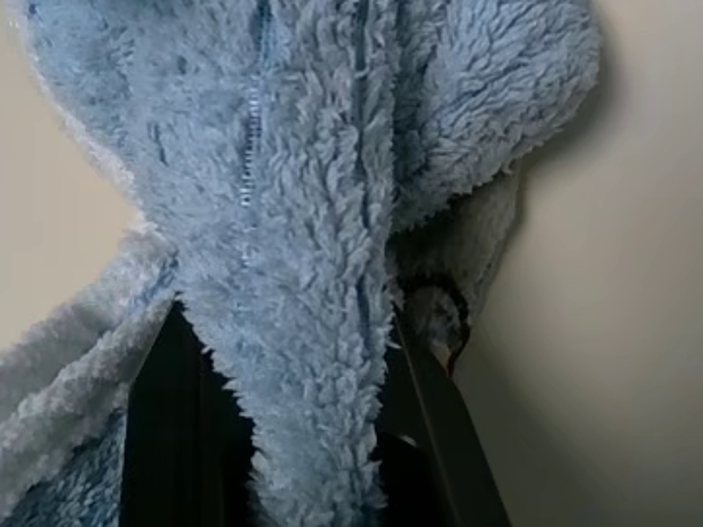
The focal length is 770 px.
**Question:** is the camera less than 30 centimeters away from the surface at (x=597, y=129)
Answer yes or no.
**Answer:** yes

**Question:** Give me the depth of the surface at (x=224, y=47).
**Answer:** 10.9 centimeters, roughly.

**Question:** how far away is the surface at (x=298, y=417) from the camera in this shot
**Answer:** Roughly 9.2 centimeters from the viewpoint.

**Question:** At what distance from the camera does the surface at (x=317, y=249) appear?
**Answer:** Looks like 9.9 centimeters.

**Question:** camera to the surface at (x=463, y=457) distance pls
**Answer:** Roughly 9.0 centimeters from the viewpoint.

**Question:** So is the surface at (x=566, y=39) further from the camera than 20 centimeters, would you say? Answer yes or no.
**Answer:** no

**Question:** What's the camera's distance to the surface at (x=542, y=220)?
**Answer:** 16.7 centimeters or so.

